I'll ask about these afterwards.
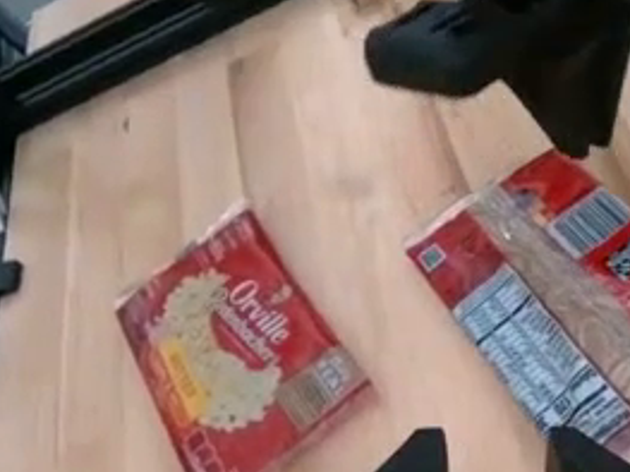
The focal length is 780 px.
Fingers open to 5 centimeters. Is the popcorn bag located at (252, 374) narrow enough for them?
no
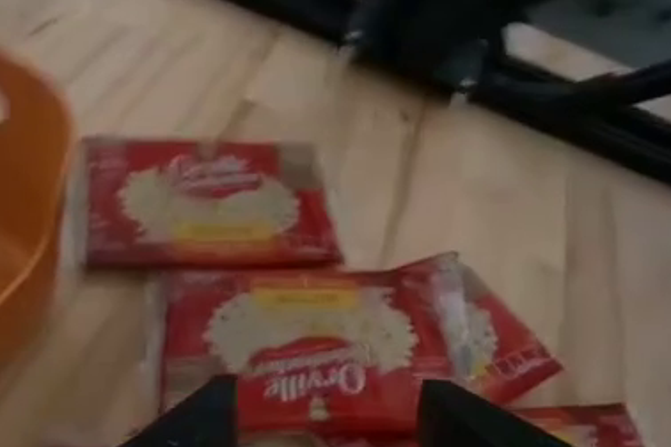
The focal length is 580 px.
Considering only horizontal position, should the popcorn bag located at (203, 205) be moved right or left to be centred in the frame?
right
